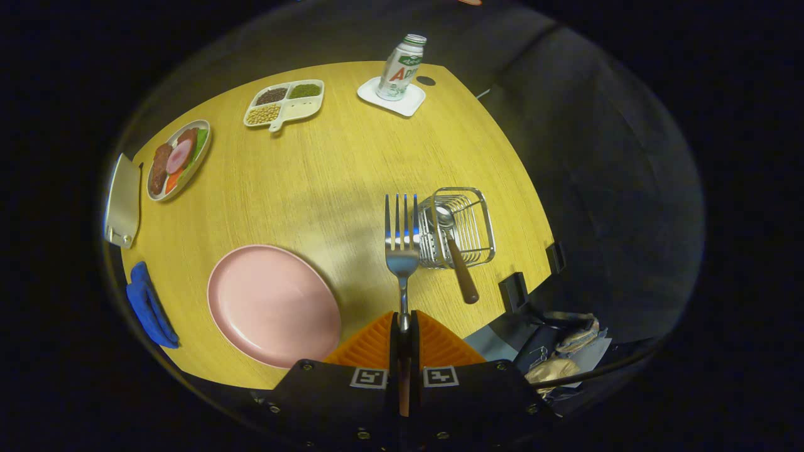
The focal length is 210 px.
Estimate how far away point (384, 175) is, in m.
0.320
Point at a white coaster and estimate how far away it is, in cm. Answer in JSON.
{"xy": [406, 105], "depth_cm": 35.9}
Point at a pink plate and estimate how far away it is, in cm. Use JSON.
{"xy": [274, 312], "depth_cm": 22.0}
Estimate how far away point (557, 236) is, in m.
0.734
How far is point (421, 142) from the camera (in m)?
0.358
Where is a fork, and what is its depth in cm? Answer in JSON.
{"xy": [403, 255], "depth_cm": 14.4}
